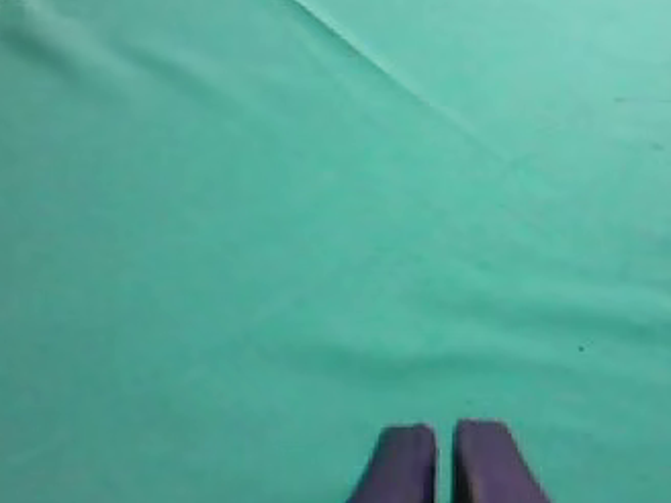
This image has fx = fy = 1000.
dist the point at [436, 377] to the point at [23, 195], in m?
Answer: Estimated: 0.256 m.
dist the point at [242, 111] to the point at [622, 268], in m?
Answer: Estimated: 0.237 m.
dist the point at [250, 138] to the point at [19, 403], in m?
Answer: Estimated: 0.186 m.
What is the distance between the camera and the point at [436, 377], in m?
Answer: The point at [436, 377] sits about 0.423 m away.
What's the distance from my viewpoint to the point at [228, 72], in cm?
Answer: It's roughly 59.9 cm from the lens.
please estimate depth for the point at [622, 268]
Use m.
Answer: Around 0.444 m.
